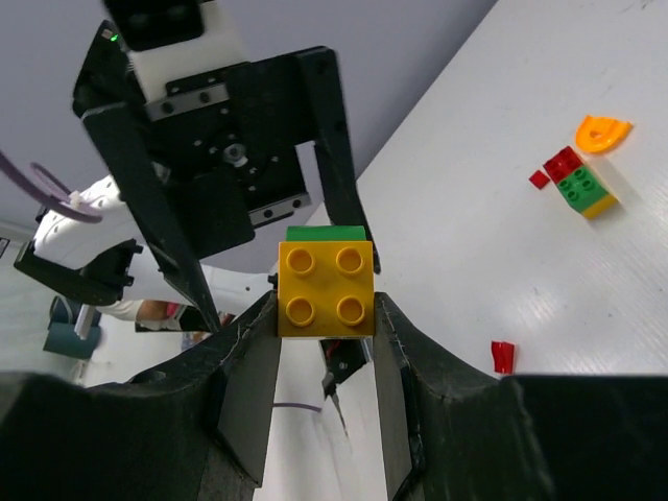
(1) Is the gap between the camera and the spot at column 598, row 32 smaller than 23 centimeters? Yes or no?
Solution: no
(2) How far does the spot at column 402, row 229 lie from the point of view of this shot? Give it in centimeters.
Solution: 65.6 centimeters or so.
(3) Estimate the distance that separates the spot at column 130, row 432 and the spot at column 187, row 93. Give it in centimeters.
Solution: Best guess: 20.4 centimeters.
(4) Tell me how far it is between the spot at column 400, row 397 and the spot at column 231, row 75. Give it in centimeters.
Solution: Around 19.6 centimeters.
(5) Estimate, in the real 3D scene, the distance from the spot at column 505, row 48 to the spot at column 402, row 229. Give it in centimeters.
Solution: approx 30.5 centimeters
